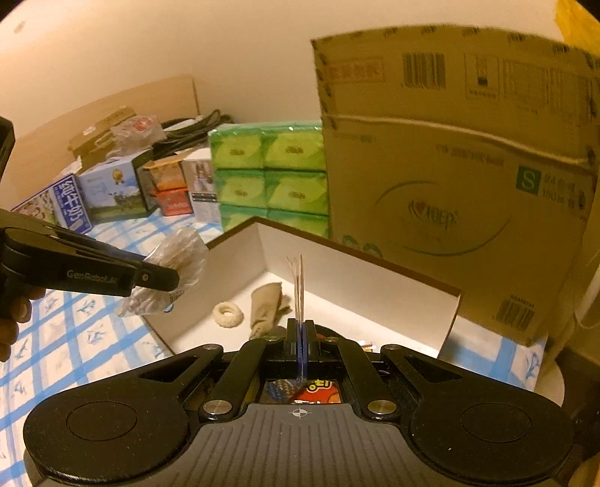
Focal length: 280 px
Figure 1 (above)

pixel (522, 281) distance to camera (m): 0.279
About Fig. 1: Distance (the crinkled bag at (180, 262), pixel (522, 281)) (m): 0.389
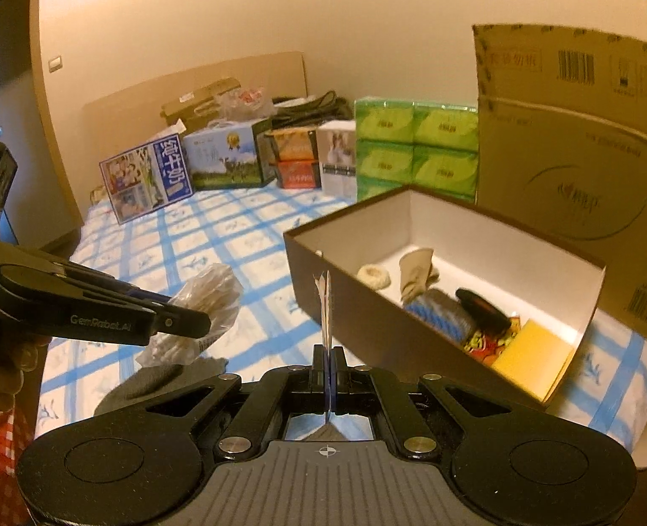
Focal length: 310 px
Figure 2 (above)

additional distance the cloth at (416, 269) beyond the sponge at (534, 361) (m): 0.178
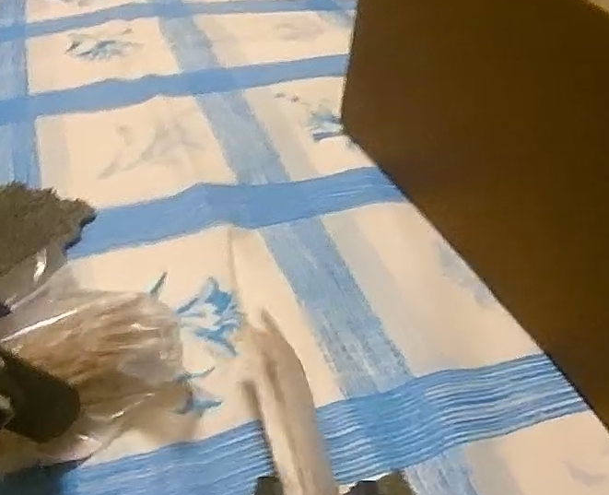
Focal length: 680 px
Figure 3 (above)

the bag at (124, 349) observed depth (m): 0.184
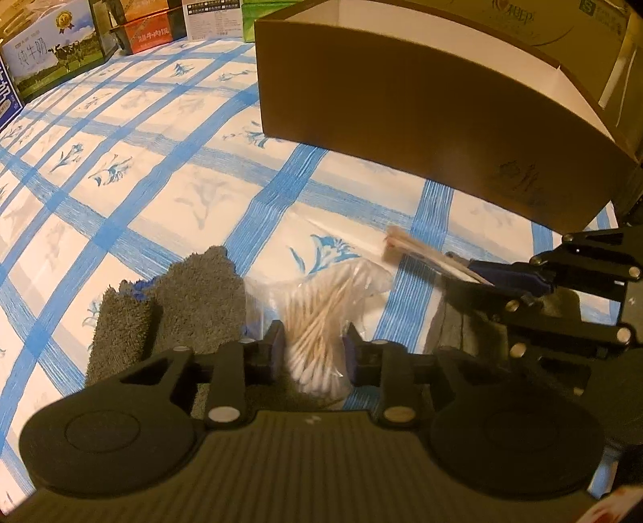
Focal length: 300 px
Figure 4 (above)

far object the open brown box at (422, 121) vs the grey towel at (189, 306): open brown box
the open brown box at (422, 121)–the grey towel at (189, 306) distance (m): 0.214
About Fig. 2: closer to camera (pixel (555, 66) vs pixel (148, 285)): pixel (555, 66)
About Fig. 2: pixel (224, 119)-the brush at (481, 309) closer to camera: brush at (481, 309)
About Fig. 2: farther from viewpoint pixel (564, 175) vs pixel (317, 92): pixel (317, 92)
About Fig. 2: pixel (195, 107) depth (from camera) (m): 1.321
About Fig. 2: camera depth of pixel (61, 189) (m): 1.318
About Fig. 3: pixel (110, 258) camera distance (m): 0.253
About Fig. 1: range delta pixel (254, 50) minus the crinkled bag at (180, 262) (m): 0.842
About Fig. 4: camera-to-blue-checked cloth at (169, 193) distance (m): 0.234
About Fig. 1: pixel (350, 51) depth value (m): 0.301
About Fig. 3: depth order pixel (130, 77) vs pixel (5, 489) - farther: pixel (130, 77)
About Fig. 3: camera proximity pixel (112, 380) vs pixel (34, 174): pixel (112, 380)
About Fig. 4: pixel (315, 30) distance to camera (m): 0.173
